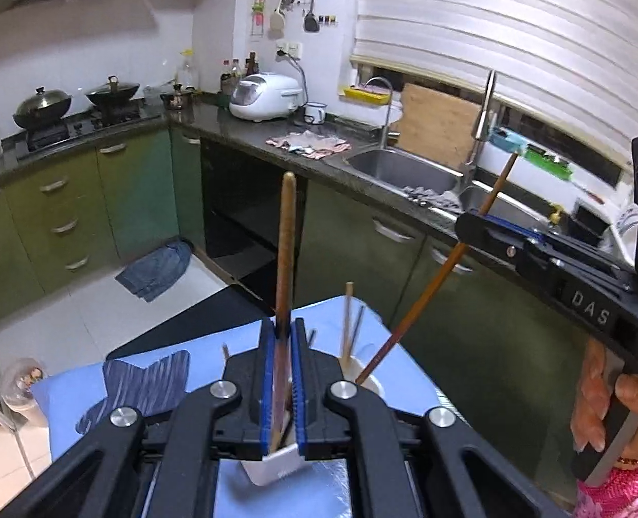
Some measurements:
Q: What depth does the camera see the blue cloth at [215, 349] at?
A: 477 mm
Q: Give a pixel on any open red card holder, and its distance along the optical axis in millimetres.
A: open red card holder not visible
Q: Where in the image can you see a dark striped towel?
A: [145, 387]
Q: Find a sink and give the pixel.
A: [402, 166]
Q: For this image, determine the depth of the surface at [195, 15].
A: 1510 mm
